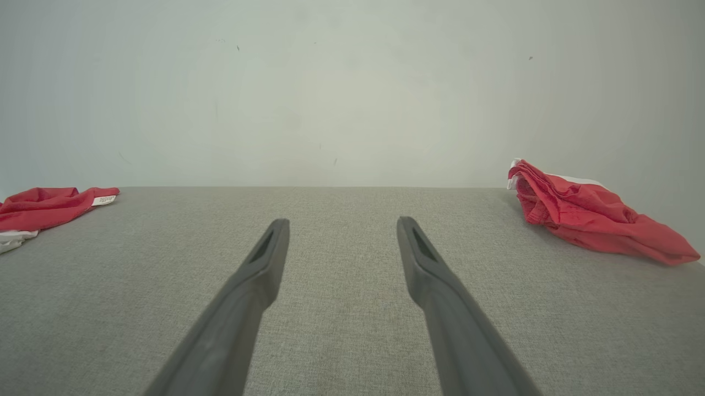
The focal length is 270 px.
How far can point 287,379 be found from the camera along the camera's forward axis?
7.33 inches

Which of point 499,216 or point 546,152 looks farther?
point 546,152

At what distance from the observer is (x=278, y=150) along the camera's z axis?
0.640 metres

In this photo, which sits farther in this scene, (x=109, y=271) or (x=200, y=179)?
(x=200, y=179)

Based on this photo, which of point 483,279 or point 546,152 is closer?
point 483,279

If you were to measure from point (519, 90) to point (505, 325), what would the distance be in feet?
1.638

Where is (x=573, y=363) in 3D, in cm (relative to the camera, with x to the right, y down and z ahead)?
(15.8, 10.5, 18.4)

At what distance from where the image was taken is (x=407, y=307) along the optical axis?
23.2 cm

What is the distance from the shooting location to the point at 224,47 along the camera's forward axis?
1.826 ft

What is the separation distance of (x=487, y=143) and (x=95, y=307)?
669 millimetres

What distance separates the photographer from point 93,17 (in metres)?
0.563

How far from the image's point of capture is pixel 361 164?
62.8cm

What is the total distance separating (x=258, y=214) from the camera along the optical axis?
1.262 feet

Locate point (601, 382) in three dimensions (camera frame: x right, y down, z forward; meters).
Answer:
(0.169, 0.113, 0.172)

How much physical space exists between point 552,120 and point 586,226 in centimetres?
36.8

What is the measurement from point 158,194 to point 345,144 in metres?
0.384

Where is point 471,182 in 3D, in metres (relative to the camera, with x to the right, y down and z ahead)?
(0.269, -0.079, 0.610)

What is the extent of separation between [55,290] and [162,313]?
0.145 metres

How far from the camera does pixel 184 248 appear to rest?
1.038 feet

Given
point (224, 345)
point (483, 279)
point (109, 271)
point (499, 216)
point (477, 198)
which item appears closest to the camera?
point (224, 345)

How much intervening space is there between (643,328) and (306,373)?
27.0 centimetres

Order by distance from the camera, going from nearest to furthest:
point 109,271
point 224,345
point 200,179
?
point 224,345, point 109,271, point 200,179

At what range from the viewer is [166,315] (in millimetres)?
235
